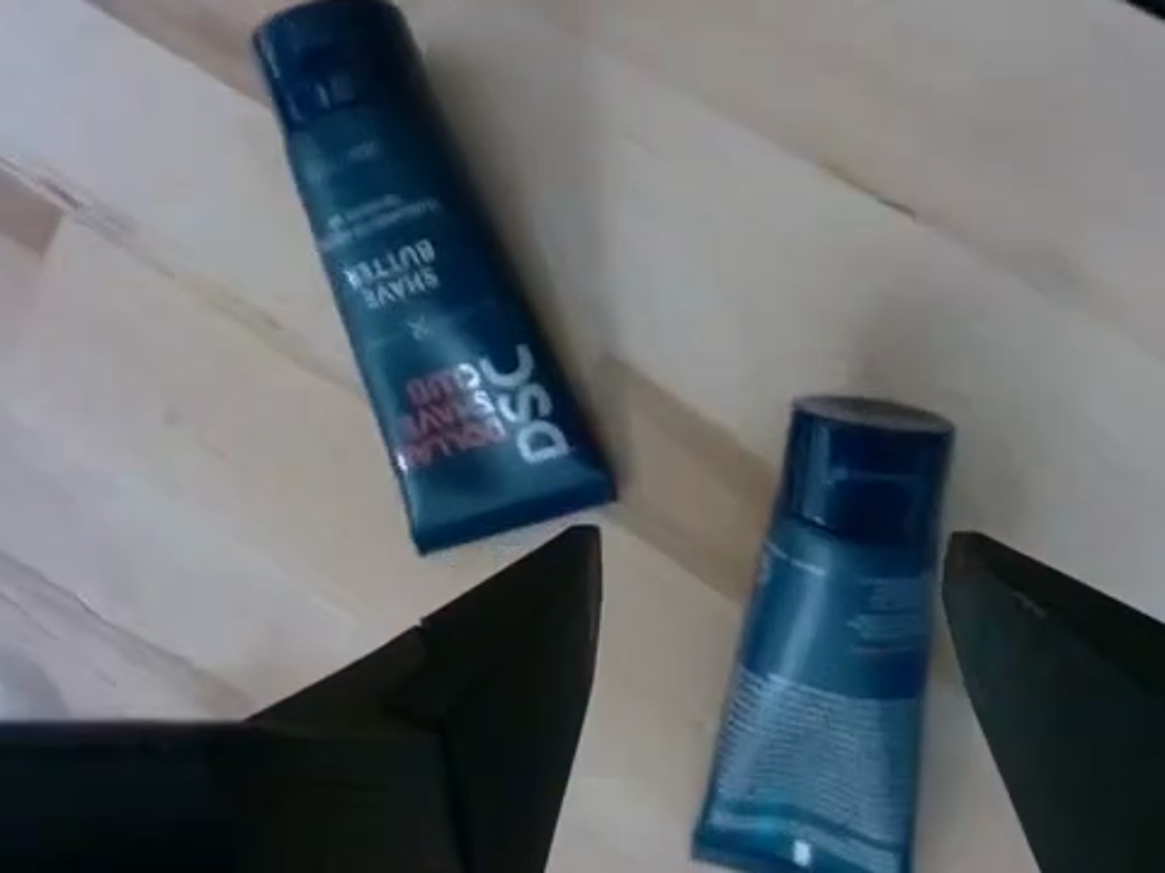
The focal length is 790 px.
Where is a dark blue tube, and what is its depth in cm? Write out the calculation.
Location: (491, 449)
Edge pixels: (335, 292), (496, 239)
Span in the image = √((496 - 335)² + (292 - 239)²) = 169 px
Actual span ≈ 3.2 cm
Distance from the camera = focal length · actual span / span in the image = 790 · 3.2 / 169 = 15.0 cm
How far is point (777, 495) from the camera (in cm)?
13.8
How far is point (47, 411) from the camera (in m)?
0.184
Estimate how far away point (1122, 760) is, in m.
0.067
